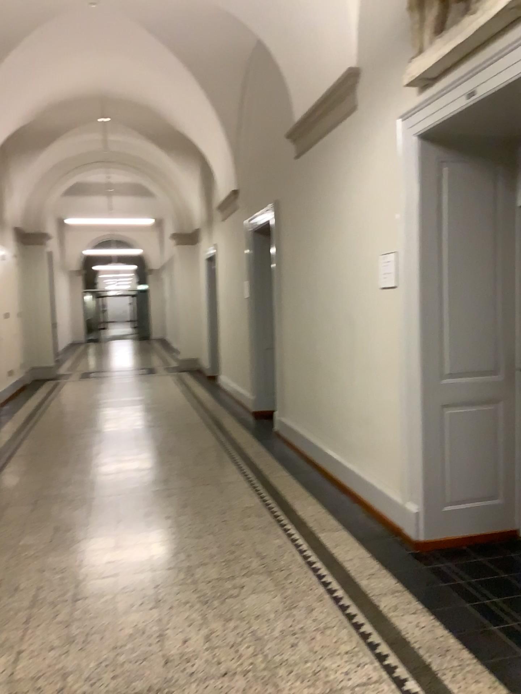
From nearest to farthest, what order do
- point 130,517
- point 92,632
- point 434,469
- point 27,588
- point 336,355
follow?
1. point 92,632
2. point 27,588
3. point 434,469
4. point 130,517
5. point 336,355

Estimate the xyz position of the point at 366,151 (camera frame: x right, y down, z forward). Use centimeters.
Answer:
(74, -130, 399)

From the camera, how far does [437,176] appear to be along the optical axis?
10.7 ft

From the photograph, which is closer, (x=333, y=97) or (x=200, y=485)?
(x=333, y=97)

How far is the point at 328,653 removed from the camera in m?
2.39

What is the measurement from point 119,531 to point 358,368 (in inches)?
76.2

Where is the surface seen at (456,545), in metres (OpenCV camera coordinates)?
(1.14, 1.20, 3.36)

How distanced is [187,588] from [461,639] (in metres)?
1.34

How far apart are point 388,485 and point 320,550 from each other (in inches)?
26.6

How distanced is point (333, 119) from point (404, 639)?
3.25 m

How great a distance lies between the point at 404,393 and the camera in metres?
3.35

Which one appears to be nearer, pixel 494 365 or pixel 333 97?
pixel 494 365

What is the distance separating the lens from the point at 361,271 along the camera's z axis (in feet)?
13.0

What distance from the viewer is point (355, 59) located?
4.21m

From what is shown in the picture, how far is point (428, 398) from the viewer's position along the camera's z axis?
3.31 m

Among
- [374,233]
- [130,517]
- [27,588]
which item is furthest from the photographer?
[130,517]

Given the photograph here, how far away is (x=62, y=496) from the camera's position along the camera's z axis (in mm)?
4500

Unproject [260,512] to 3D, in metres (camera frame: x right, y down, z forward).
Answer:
(0.01, 1.21, 4.04)

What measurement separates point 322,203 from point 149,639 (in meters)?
3.13

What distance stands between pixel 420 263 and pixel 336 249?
1.04 metres

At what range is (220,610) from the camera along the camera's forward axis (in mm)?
2758

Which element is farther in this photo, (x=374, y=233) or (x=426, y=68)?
(x=374, y=233)

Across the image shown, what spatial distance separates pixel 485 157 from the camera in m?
3.30
